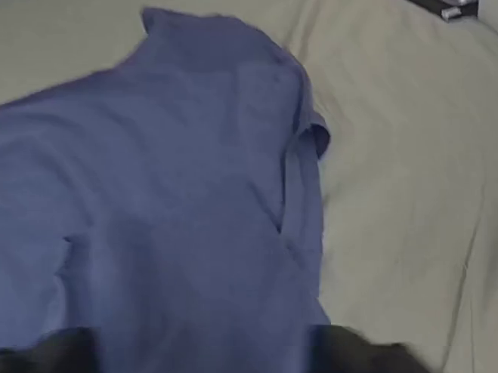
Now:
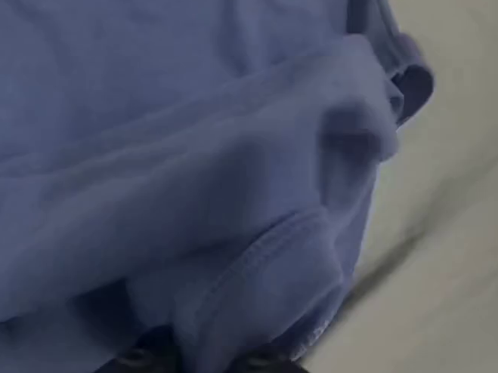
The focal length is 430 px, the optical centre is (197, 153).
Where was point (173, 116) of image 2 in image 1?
[201, 166]
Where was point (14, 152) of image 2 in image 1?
[118, 187]
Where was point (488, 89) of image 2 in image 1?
[363, 144]
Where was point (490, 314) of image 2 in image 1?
[355, 238]
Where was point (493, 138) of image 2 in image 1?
[362, 165]
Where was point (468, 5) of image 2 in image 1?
[361, 104]
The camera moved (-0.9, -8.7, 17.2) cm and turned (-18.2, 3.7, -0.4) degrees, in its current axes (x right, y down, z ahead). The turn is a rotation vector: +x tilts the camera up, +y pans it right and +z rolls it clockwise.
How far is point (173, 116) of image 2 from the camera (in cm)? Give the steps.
Same point in image 1: (201, 166)
Lens distortion: small
With the camera's turn undone = (201, 166) rotated by (18.2, -3.7, 0.4) degrees = (173, 26)
Shift in y = 26 − 116 = -90 px
Pixels from centre = 26 − 153 = -127 px
Depth = (focal length × move down − pixels from centre × move ahead) / shift = (430 × (-8.7) − (-127) × 17.2) / (-90) = (-3741 − (-2184.4)) / (-90) = -1556.6 / (-90) = 17.3 cm
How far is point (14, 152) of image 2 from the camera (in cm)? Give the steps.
Same point in image 1: (118, 187)
Lens distortion: too large to triangulate
Depth by eye ≈ 18.4 cm
